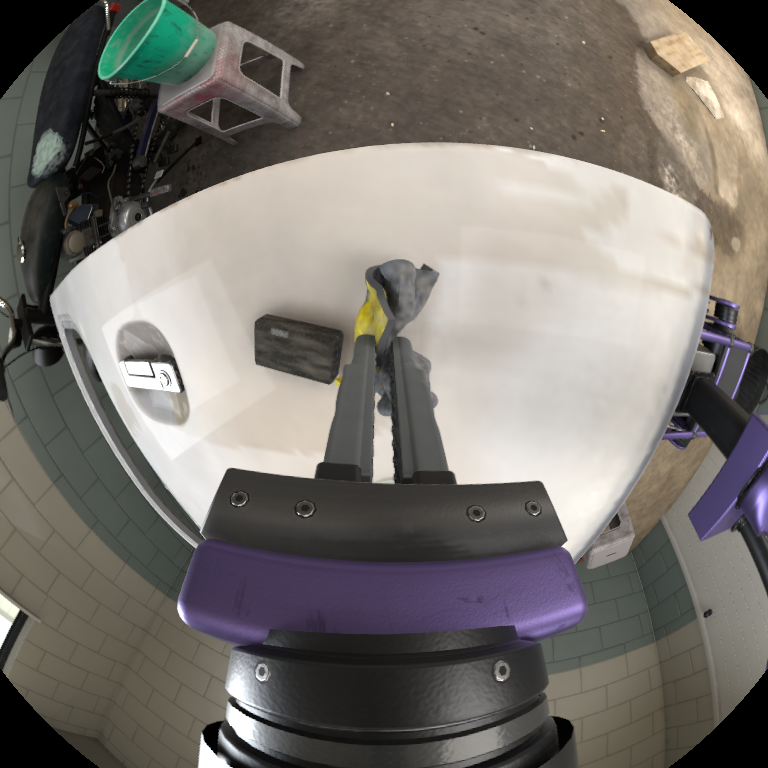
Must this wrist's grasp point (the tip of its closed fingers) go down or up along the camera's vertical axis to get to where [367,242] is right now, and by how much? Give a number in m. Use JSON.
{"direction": "up", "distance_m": 0.088}

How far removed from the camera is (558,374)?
227mm

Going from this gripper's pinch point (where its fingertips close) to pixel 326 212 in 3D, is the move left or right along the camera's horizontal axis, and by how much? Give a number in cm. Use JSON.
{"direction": "left", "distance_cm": 4.4}

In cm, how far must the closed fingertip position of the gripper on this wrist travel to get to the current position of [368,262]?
8.7

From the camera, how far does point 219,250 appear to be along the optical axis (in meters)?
0.22

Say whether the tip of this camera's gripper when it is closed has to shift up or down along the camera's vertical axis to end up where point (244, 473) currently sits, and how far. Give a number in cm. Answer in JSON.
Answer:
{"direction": "down", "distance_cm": 4.2}

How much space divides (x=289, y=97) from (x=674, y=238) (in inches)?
51.19

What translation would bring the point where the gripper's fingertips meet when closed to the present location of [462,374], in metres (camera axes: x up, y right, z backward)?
(-0.012, 0.069, -0.078)

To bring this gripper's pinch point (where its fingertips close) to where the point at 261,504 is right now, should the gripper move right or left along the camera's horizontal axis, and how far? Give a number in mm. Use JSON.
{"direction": "left", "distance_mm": 25}

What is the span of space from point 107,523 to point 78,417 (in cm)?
80.9

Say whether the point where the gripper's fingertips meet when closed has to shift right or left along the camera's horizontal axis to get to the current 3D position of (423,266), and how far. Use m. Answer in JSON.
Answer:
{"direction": "right", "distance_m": 0.026}

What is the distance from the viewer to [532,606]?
0.04 meters

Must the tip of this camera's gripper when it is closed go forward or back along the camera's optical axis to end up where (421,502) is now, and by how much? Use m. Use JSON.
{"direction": "back", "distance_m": 0.108}

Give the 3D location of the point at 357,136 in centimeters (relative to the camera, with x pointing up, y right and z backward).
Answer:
(89.1, -9.5, -76.5)

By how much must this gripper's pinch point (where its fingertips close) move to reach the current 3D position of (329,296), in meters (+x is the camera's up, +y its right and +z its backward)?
(0.052, -0.045, -0.063)

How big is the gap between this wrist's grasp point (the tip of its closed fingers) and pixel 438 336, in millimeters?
82

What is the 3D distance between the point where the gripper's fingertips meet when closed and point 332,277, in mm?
95

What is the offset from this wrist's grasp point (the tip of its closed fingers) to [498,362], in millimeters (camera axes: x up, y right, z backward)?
(-2, 99, -66)

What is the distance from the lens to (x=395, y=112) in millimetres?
698

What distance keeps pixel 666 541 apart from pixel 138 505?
4.33 metres
